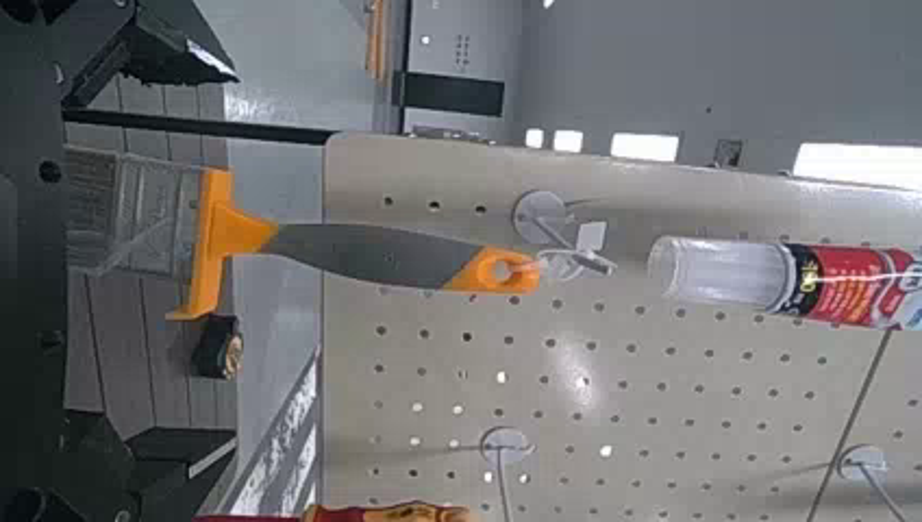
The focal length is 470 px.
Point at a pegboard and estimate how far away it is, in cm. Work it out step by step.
Location: (679, 403)
Opposite edges: (325, 317), (866, 371)
Size in the image = √((866 - 325)² + (371 - 317)²) = 544 px
Physical size ≈ 39.1 cm
Distance = focal length × physical size / size in the image = 470 × 39.1 / 544 = 33.8 cm
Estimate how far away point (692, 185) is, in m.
0.296
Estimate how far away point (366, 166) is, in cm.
28.4
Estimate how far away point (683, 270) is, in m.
0.210
